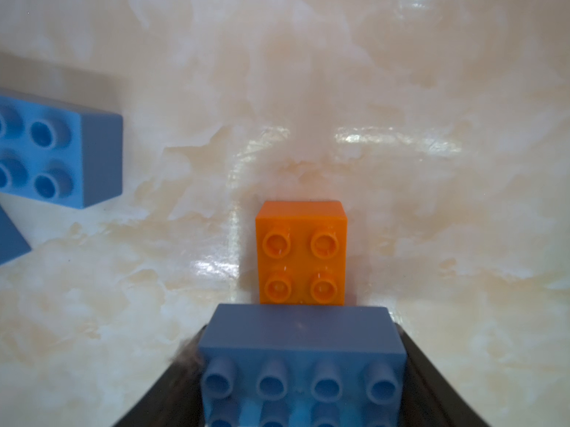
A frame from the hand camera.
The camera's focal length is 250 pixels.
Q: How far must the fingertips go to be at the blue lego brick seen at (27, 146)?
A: 110 mm.
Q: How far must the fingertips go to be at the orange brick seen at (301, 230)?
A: 46 mm.
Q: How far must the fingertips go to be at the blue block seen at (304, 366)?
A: 22 mm.
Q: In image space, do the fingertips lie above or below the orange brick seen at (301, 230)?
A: Below.
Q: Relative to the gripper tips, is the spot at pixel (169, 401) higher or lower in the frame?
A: Lower.
